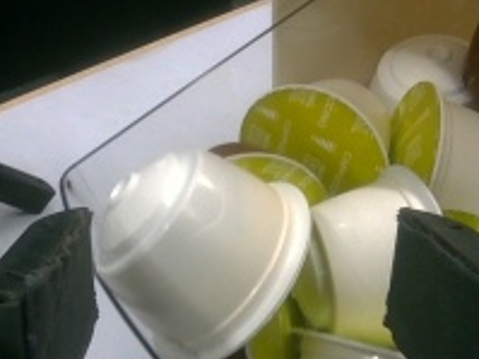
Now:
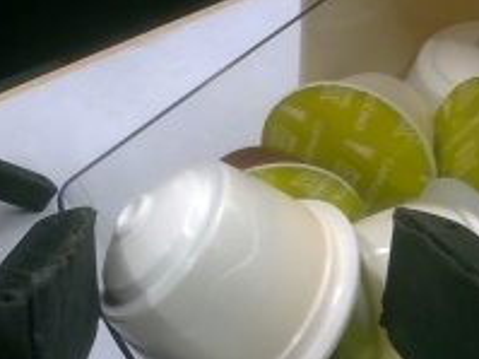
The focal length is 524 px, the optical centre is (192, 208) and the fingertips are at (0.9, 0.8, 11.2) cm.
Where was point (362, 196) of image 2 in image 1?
[325, 184]
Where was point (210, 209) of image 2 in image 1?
[185, 183]
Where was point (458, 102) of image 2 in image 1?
[410, 103]
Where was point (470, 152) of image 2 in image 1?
[416, 145]
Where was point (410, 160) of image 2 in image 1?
[366, 152]
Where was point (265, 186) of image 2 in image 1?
[236, 168]
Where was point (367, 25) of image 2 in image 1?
[334, 37]
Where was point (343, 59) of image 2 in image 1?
[312, 66]
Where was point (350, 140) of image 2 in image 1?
[315, 136]
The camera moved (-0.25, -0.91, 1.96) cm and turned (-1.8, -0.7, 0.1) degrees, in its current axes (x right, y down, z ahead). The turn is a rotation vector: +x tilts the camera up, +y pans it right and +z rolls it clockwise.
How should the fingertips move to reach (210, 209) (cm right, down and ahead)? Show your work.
Same point in image 1: (185, 183)
Lens distortion: small
With the camera's turn undone = (185, 183) rotated by (1.8, 0.7, -0.1) degrees = (191, 166)
Parallax in y = 166 − 209 = -43 px
Pixels from centre = 166 − 208 = -42 px
Depth = (focal length × move down − pixels from centre × move ahead) ÷ parallax = (524 × (-0.91) − (-42) × 1.96) ÷ (-43) = (-476.84 − (-82.32)) ÷ (-43) = -394.52 ÷ (-43) = 9.2 cm
Right of the camera = (x − centre x) × depth ÷ focal length = (210 − 192) × 9.2 ÷ 524 = 0.3 cm
Down from the camera = (y − centre y) × depth ÷ focal length = (209 − 208) × 9.2 ÷ 524 = 0.0 cm
Offset = (right, down, depth) − fingertips = (0.3, 0.0, 9.2) − (0.9, 0.8, 11.2) = (-0.6, -0.8, -2.0) cm
Is that point where the fingertips would close? maybe
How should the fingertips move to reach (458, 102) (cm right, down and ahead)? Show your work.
Same point in image 1: (410, 103)
Lens distortion: small
With the camera's turn undone = (410, 103) rotated by (1.8, 0.7, -0.1) degrees = (419, 85)
Parallax in x = 419 − 458 = -39 px
Pixels from centre = 419 − 192 = 227 px
Depth = (focal length × move right − pixels from centre × move ahead) ÷ parallax = (524 × (-0.25) − 227 × 1.96) ÷ (-39) = (-131 − 444.92) ÷ (-39) = -575.92 ÷ (-39) = 14.8 cm
Right of the camera = (x − centre x) × depth ÷ focal length = (458 − 192) × 14.8 ÷ 524 = 7.5 cm
Down from the camera = (y − centre y) × depth ÷ focal length = (102 − 208) × 14.8 ÷ 524 = -3.0 cm
Offset = (right, down, depth) − fingertips = (7.5, -3.0, 14.8) − (0.9, 0.8, 11.2) = (6.6, -3.8, 3.6) cm
Is that point where the fingertips would close? no
